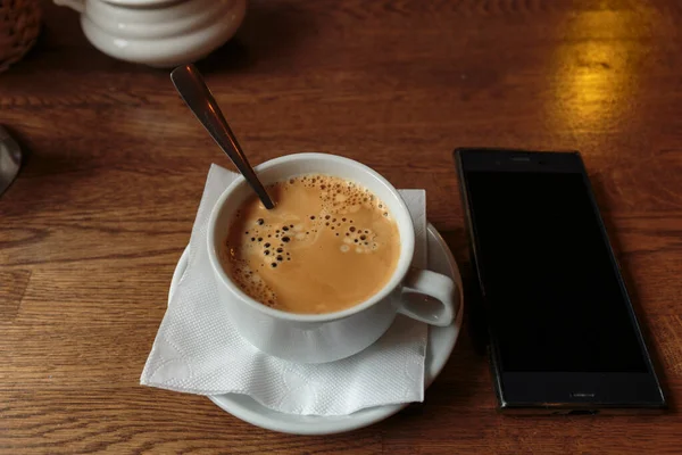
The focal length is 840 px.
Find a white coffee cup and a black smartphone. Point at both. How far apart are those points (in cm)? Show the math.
White coffee cup: at (329, 324), depth ≈ 35.3 cm
Black smartphone: at (550, 288), depth ≈ 42.5 cm
Gap in the image plane ≈ 11.2 cm
Depth gap = 42.5 - 35.3 = 7.2 cm
Distance = √(gap in the image plane² + depth gap²) = √(11.2² + 7.2²) = 13.3 cm
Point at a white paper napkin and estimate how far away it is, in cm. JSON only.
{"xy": [260, 374], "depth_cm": 38.1}
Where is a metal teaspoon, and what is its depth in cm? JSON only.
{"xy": [215, 123], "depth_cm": 40.7}
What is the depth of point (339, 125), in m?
0.52
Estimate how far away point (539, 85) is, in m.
0.55
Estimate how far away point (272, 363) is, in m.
0.39
